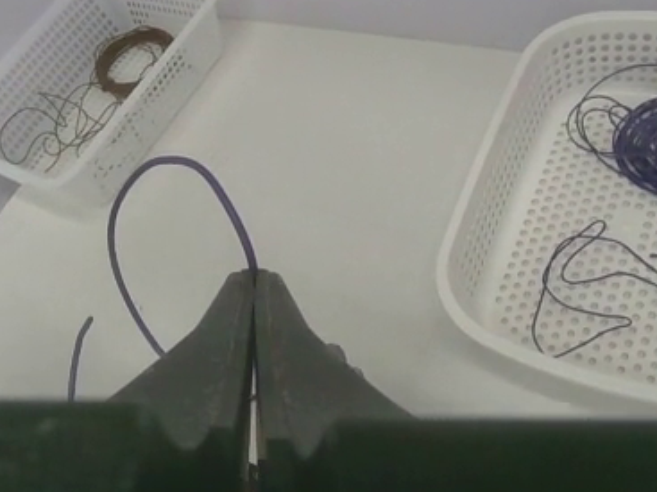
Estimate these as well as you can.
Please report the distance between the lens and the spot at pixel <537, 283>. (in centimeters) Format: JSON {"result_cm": 63.6}
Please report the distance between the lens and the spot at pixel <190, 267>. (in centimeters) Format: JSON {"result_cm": 75.2}
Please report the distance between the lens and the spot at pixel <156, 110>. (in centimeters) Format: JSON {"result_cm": 83.1}
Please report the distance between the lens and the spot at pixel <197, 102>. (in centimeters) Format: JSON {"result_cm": 89.2}
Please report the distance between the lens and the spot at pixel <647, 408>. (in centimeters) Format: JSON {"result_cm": 56.3}
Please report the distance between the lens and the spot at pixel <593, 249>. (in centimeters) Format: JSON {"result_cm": 64.0}
